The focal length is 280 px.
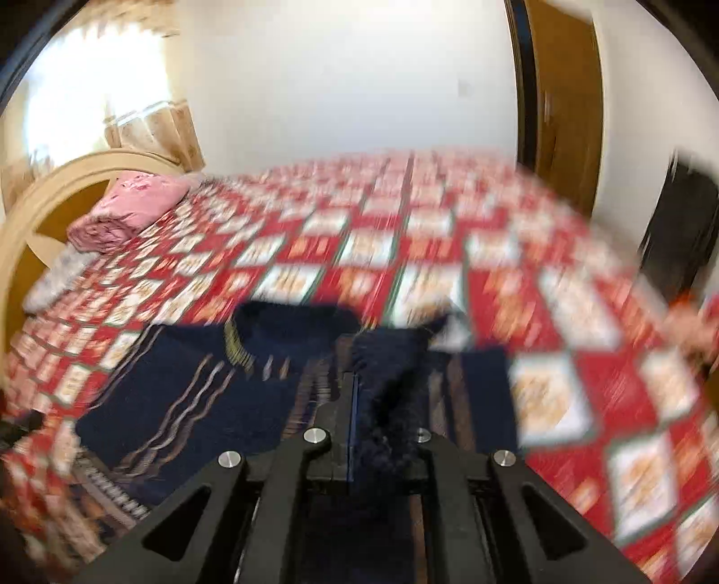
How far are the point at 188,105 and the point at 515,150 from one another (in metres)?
2.486

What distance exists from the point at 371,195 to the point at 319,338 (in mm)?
477

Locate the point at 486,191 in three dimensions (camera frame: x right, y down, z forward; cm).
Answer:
(29.7, -28.2, 57.2)

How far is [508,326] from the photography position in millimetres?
252

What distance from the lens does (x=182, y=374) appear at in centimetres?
22.1

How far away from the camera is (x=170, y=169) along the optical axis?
1.296 m

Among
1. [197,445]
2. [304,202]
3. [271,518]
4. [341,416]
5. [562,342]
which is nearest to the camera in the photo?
[271,518]

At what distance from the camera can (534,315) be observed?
0.256m

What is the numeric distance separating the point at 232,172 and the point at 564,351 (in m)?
2.285

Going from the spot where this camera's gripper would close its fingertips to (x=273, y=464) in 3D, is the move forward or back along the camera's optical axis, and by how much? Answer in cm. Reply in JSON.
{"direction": "back", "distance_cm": 6.9}

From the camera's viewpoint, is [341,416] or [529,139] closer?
[341,416]

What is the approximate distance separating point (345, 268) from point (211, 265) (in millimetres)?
275

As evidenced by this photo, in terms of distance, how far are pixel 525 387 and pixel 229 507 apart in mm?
227

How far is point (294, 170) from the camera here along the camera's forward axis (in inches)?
44.10

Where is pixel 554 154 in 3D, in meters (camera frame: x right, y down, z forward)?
(1.386, -1.114, 1.394)

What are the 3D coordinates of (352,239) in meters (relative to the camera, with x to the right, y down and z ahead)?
(-0.015, -0.113, 0.435)

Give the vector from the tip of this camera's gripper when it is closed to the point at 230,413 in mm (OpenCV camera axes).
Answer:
(-105, 46, 61)

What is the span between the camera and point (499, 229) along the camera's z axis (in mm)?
418

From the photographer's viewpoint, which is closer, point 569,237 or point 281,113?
point 569,237

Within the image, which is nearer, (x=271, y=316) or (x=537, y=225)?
(x=271, y=316)

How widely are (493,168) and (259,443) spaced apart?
0.945m

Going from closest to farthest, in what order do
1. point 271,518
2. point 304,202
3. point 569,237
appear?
point 271,518, point 569,237, point 304,202

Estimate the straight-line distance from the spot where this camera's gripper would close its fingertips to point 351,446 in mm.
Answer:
60

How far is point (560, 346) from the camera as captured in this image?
0.218 m

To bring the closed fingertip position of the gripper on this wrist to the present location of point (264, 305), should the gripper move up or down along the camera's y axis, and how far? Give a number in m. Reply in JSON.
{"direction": "up", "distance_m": 0.040}

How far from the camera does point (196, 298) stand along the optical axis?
37.2cm

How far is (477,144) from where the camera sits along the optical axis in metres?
1.674
